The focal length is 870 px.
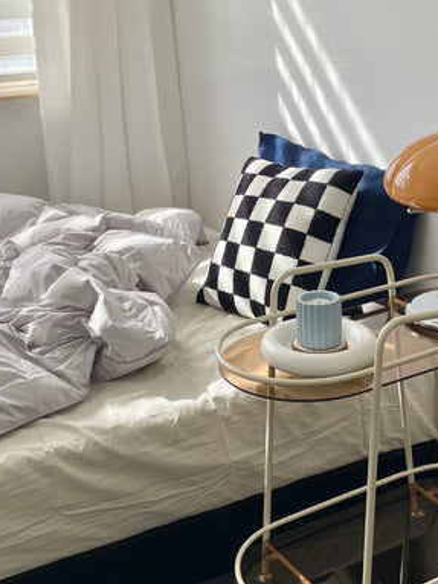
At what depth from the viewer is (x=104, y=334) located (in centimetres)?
186

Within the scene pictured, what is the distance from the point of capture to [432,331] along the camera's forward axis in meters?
1.60

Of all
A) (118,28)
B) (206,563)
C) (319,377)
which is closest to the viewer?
(319,377)

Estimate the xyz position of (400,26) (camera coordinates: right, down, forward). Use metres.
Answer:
(0.42, -0.62, 1.99)

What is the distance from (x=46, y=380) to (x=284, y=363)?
22.1 inches

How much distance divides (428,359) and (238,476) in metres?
0.52

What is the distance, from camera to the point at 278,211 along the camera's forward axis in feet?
6.98

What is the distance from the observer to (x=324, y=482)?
1.92 metres

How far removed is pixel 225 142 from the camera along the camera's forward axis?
2.92 m

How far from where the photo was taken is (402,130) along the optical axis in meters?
2.07

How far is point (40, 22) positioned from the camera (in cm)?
292

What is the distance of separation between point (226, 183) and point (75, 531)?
1.54 metres

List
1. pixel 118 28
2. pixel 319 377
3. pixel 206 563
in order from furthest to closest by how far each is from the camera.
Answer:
1. pixel 118 28
2. pixel 206 563
3. pixel 319 377

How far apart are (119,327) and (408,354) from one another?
25.4 inches

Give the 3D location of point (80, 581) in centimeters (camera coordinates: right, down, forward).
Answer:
(-27, 57, 173)

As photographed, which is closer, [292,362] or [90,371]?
[292,362]

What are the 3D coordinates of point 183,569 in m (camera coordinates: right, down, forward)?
(-0.07, 0.59, 1.85)

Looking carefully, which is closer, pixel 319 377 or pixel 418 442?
pixel 319 377

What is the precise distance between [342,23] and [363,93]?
195 millimetres

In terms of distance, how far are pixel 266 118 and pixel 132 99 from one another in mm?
608

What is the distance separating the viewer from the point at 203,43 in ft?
9.58

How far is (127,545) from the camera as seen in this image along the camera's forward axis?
5.74 ft
